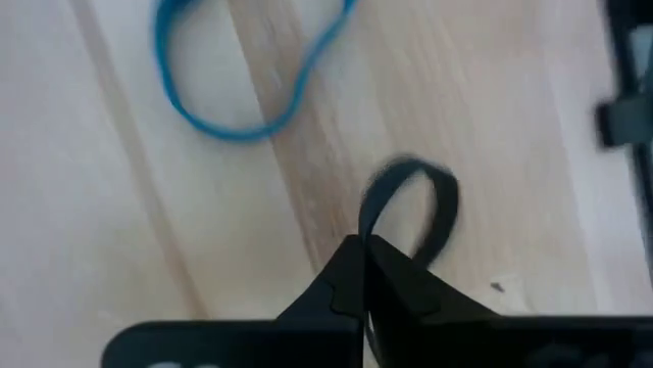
[INFO] measured distance pixel (204, 119) to pixel (388, 97) (mm): 72
[INFO] est. distance pixel (617, 242) to pixel (367, 196) (mm): 153
[INFO] pixel (367, 196) distance to camera (mm): 134
[INFO] pixel (617, 242) depth from viewpoint (mm): 180
[INFO] pixel (204, 119) vs pixel (447, 58) closest: pixel (204, 119)
[INFO] pixel (552, 98) observed depth (mm): 163
